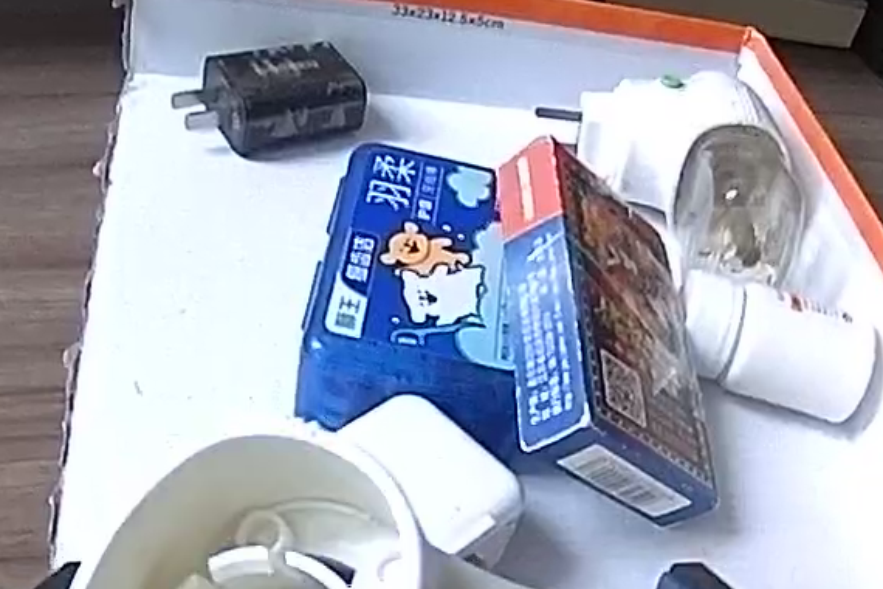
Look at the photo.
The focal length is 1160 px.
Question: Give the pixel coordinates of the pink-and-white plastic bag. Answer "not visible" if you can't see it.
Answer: not visible

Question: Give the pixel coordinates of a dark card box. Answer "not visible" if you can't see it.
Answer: (603, 349)

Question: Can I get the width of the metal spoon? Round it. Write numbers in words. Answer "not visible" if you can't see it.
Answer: not visible

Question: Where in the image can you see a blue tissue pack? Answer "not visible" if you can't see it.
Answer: (394, 303)

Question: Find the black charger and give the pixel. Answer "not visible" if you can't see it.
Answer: (285, 101)

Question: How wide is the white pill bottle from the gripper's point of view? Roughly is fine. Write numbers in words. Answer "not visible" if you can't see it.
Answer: thirty millimetres

